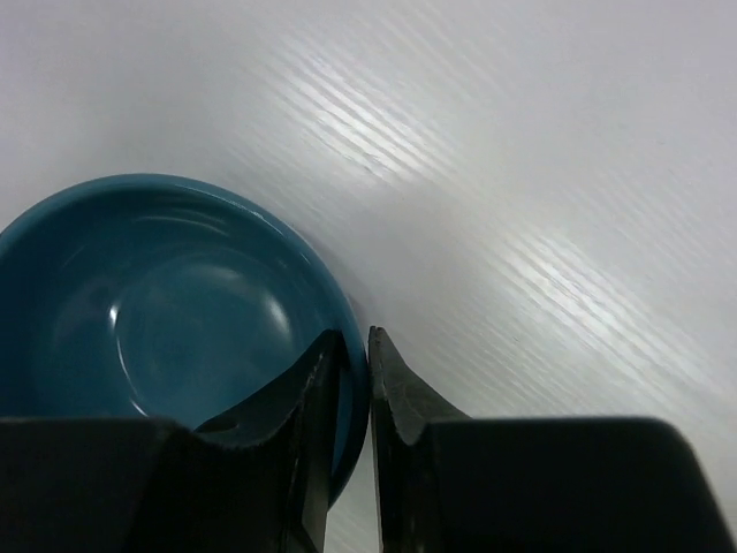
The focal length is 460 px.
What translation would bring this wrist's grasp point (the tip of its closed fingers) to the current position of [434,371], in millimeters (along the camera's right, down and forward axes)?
(28, 13, 13)

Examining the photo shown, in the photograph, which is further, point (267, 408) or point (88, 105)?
point (88, 105)

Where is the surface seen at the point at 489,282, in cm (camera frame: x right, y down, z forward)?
(4.1, 0.1, 15.6)

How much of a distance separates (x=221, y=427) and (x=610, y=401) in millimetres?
143

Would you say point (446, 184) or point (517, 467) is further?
point (446, 184)

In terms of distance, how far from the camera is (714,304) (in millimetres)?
154

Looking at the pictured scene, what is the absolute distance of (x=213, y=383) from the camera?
156 mm

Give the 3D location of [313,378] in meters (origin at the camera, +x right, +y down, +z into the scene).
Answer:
(-0.013, 0.022, 0.101)

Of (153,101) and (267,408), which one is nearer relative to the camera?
(267,408)

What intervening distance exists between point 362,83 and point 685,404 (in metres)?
0.16

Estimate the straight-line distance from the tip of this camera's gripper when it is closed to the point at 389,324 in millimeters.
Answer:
16

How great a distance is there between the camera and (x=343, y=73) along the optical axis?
0.480ft

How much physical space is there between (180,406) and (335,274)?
0.07 m

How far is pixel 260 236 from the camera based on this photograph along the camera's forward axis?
5.46 inches

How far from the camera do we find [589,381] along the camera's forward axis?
0.527 ft

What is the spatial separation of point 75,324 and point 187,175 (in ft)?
0.20

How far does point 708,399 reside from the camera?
16.0 centimetres

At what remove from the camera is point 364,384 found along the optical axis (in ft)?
0.44

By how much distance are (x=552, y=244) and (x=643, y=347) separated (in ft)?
0.16

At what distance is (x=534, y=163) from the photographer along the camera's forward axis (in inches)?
5.87

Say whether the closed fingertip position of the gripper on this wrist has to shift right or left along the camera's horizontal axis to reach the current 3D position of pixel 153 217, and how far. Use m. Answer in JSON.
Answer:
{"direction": "left", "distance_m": 0.061}

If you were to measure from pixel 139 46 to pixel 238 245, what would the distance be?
0.07 m

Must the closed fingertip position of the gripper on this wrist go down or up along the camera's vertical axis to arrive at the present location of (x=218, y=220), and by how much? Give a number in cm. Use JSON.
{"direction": "up", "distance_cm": 3.7}

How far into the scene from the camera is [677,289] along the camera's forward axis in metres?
0.15

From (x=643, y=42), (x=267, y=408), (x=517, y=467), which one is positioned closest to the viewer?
(x=517, y=467)

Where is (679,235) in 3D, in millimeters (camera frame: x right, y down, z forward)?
(104, -15, 151)

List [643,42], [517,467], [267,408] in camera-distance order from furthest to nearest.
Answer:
[643,42], [267,408], [517,467]
